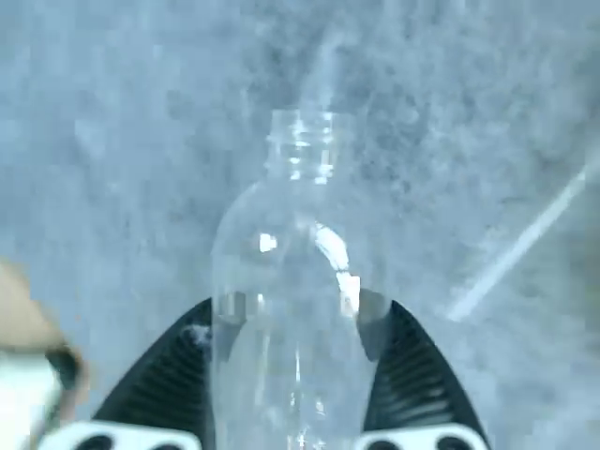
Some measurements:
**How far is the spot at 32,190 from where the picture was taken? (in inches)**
Estimated at 5.5 inches.

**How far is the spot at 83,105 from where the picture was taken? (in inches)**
Estimated at 5.3 inches.

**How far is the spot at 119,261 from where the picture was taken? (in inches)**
Estimated at 5.7 inches.

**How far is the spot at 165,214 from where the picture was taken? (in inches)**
Estimated at 5.6 inches.

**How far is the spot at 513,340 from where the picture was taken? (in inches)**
Estimated at 5.9 inches.

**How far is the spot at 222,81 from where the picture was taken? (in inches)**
Estimated at 5.2 inches.

